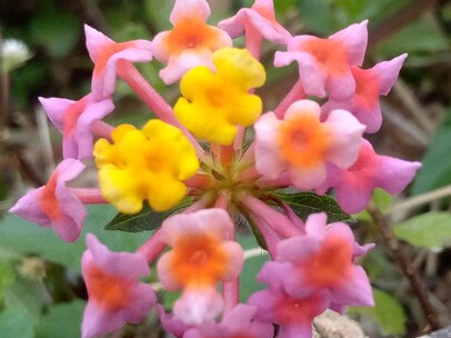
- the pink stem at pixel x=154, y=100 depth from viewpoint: 11.5cm
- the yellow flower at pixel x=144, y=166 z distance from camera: 10.5cm
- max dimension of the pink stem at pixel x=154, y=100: 1.2cm
